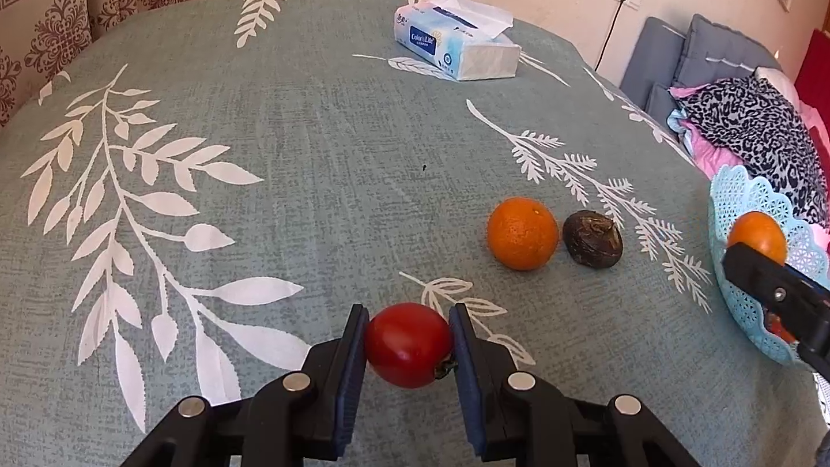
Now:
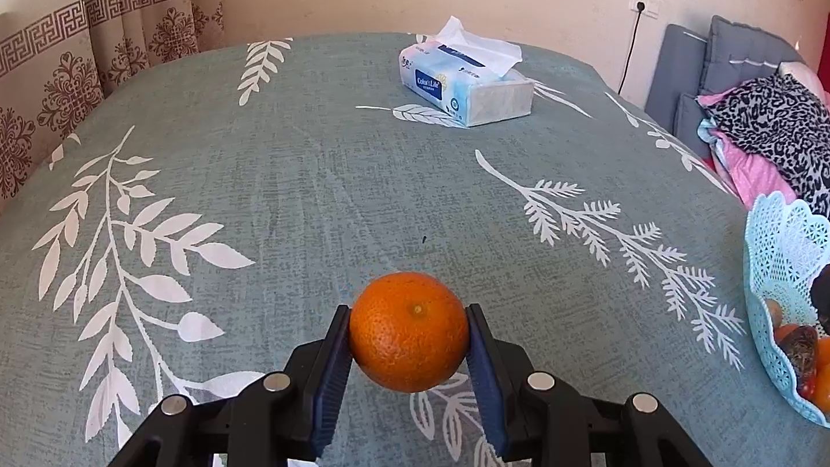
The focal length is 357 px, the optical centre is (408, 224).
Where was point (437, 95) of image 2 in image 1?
[430, 51]
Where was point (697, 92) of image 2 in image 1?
[670, 84]
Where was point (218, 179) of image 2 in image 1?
[221, 108]
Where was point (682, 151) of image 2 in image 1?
[653, 125]
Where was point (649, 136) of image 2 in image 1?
[623, 110]
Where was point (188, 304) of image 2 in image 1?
[195, 216]
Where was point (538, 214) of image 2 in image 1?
[524, 157]
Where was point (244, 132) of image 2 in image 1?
[244, 70]
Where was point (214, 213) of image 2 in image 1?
[219, 136]
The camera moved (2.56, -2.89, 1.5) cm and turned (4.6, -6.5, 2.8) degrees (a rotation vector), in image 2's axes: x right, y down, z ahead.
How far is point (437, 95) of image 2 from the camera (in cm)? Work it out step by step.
Same point in image 1: (430, 51)
Lens distortion: too large to triangulate
Depth by eye ≈ 33.9 cm
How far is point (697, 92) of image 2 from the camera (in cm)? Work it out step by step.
Same point in image 1: (670, 84)
Lens distortion: too large to triangulate
Depth by eye ≈ 109.4 cm
